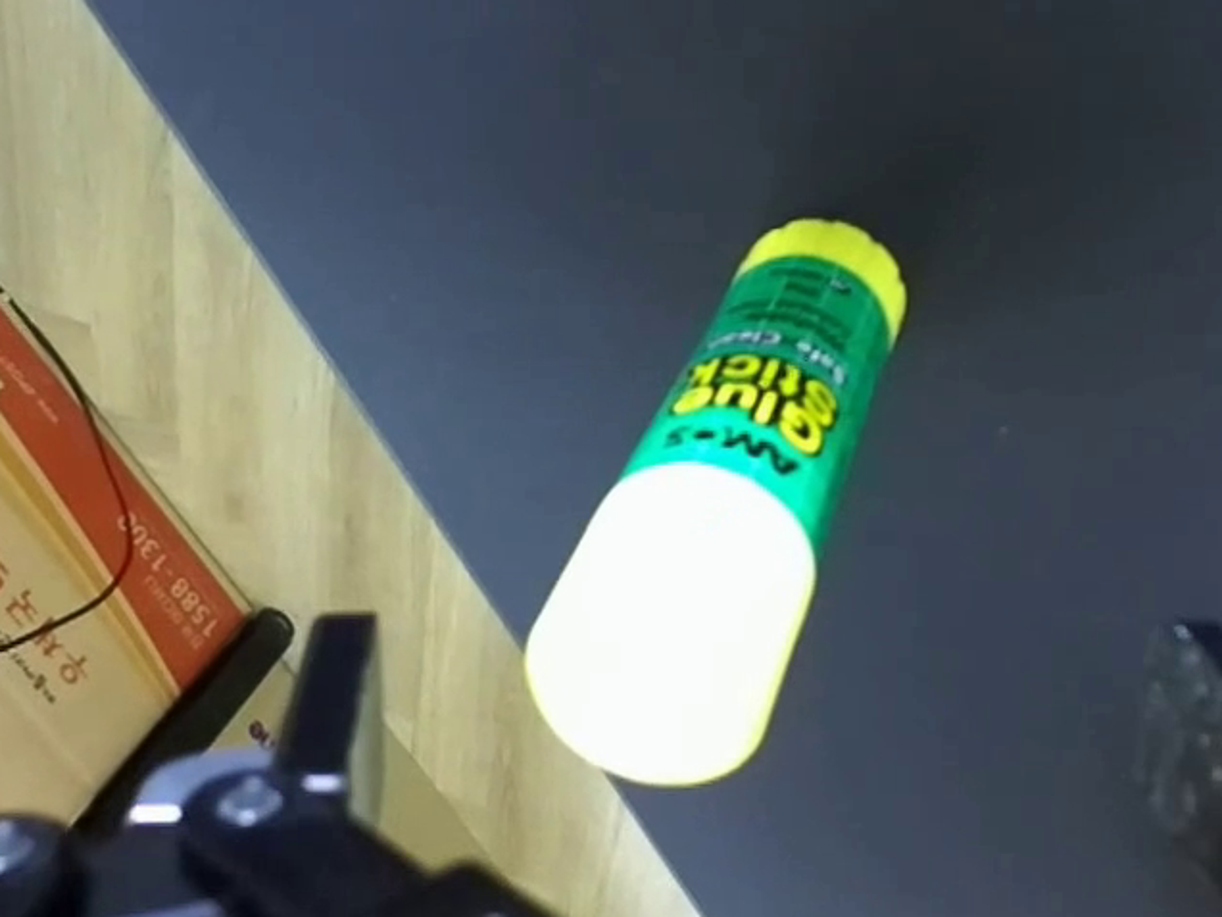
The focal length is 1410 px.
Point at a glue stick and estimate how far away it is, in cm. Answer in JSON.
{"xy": [673, 616], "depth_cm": 16.9}
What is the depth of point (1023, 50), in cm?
21.9
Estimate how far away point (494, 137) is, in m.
0.26
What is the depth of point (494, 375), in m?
0.29
